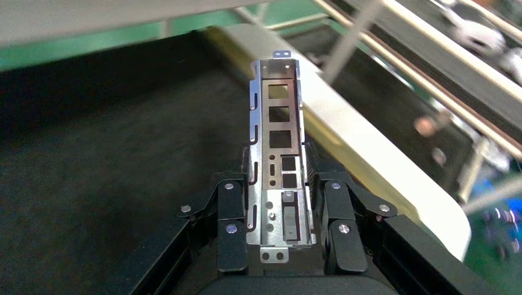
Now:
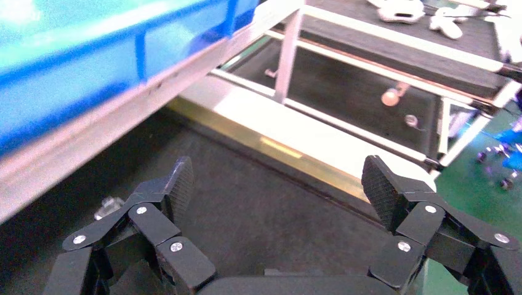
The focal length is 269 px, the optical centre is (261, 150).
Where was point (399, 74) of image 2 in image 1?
[455, 102]
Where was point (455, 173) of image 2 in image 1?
hidden
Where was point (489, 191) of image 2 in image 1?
[484, 254]
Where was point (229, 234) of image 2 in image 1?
hidden
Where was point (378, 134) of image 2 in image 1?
hidden
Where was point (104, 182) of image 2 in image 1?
[112, 89]
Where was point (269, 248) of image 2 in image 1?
hidden
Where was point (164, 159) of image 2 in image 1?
[189, 91]
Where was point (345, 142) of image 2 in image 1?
[389, 148]
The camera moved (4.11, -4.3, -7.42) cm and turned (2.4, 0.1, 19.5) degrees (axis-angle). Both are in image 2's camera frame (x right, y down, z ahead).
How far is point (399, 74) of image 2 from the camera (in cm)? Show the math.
Same point in image 1: (455, 102)
Lens distortion: small
With the camera's turn undone = (455, 102) rotated by (-2.4, -0.1, -19.5) degrees = (427, 52)
Shift in x = 427 − 399 = 28 px
Pixels from centre = 427 − 261 = 166 px
Depth = (focal length × move right − pixels from centre × move ahead) / shift = (269 × 4.11 − 166 × (-7.42)) / 28 = (1105.59 − (-1231.72)) / 28 = 2337.31 / 28 = 83.5 cm
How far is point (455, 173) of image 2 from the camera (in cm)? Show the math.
Same point in image 1: hidden, so can't triangulate
Depth by eye ≈ 146.7 cm
